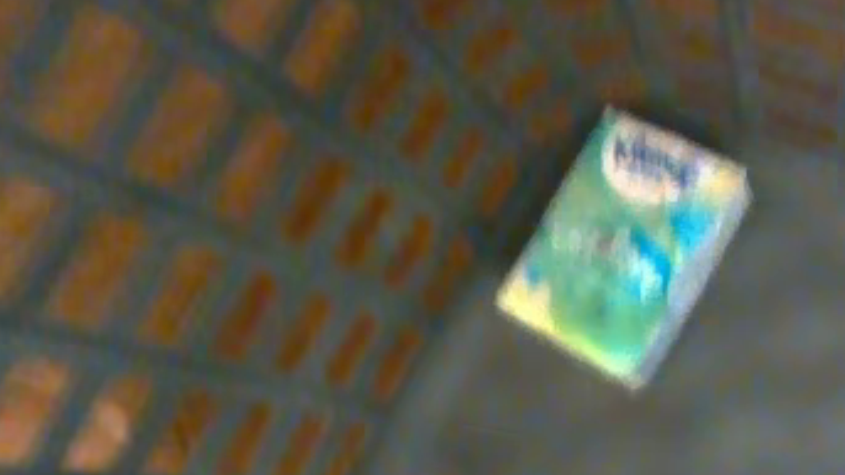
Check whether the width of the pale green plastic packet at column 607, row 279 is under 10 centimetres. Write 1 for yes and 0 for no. 1
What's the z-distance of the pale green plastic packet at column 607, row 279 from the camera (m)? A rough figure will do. Roughly 0.27 metres
